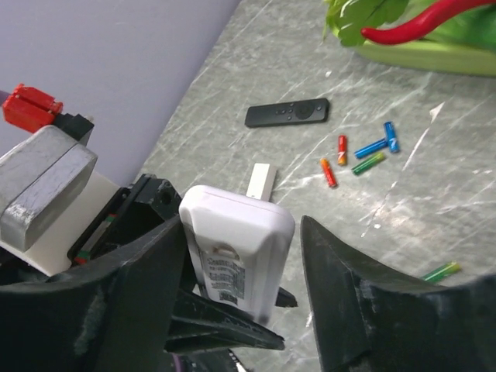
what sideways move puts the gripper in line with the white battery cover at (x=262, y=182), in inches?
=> Right: 0.7 in
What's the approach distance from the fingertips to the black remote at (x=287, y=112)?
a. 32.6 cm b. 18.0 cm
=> a.
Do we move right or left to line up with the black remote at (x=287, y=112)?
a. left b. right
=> b.
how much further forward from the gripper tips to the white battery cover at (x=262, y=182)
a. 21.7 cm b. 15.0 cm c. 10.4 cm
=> a.
